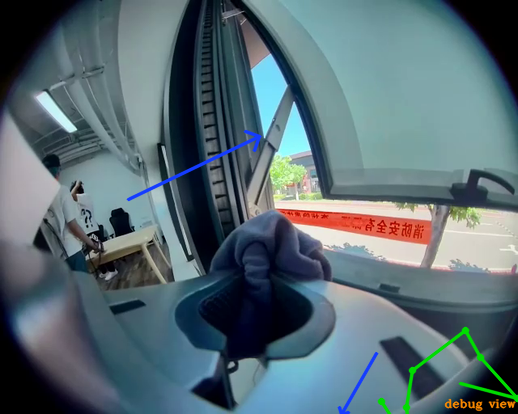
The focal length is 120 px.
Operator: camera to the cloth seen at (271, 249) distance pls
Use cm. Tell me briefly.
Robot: 9.5 cm.
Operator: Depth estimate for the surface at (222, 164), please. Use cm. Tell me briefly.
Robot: Roughly 11.4 cm.
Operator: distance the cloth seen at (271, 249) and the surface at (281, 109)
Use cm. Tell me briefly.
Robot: They're about 23.8 cm apart.
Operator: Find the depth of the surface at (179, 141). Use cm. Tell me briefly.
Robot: 11.0 cm.
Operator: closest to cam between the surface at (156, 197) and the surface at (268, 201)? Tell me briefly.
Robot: The surface at (268, 201) is closer.
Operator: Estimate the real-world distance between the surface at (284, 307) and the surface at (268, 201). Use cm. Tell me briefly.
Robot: Around 17.1 cm.
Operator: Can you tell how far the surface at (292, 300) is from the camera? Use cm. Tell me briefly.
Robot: The camera is 6.8 cm from the surface at (292, 300).
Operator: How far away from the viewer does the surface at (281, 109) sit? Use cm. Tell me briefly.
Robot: Looks like 18.9 cm.
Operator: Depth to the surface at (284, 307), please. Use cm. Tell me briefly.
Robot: About 7.6 cm.
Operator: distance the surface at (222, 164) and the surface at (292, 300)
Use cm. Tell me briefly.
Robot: Just about 12.9 cm.
